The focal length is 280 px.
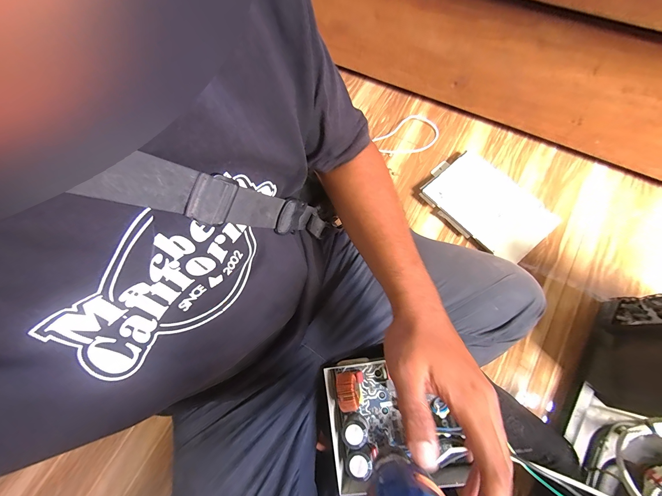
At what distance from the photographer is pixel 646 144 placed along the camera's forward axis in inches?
21.68

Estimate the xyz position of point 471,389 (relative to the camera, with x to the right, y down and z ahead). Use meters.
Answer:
(0.112, 0.114, 0.227)

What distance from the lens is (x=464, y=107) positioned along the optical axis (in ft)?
2.297

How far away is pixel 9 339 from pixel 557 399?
74.3 centimetres

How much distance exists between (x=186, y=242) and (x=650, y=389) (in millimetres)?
676

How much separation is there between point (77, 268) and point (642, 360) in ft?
2.401

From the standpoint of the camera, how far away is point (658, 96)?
0.480 m

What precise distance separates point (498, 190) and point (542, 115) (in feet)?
0.605

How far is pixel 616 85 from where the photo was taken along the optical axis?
50.2 cm

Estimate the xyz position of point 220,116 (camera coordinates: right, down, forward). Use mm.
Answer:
(-81, -97, 208)

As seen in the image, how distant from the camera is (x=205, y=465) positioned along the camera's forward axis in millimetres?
374

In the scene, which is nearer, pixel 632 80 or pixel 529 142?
pixel 632 80

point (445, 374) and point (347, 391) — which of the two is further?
point (347, 391)

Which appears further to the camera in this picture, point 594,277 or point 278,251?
point 594,277

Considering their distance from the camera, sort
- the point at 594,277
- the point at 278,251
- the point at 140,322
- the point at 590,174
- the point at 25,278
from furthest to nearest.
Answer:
the point at 590,174
the point at 594,277
the point at 278,251
the point at 140,322
the point at 25,278

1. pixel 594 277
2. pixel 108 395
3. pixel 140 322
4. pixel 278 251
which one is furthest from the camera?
pixel 594 277

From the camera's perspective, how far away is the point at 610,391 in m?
0.479

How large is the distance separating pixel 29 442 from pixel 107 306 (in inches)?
3.63

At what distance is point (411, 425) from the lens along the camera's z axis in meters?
0.214

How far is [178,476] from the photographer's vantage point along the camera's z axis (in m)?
0.386

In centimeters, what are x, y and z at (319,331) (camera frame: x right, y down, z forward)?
(-1.8, 12.9, 43.6)

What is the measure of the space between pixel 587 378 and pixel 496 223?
324 mm

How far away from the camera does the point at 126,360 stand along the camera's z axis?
0.722 ft
